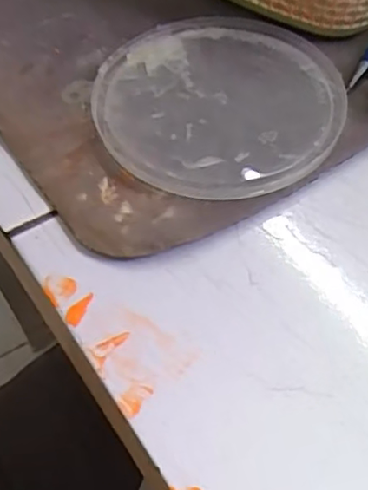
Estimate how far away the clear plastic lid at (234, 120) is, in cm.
25.8
